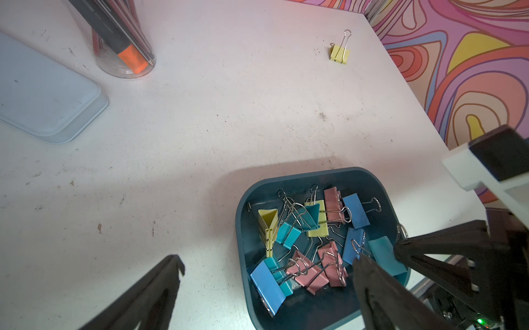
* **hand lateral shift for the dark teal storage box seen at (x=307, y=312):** right 52mm
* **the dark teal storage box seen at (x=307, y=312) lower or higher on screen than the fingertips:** lower
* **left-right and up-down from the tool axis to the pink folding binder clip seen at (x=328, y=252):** right 86mm; down 132mm
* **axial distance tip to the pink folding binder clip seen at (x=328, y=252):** 113mm
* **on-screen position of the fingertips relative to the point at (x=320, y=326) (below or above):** above
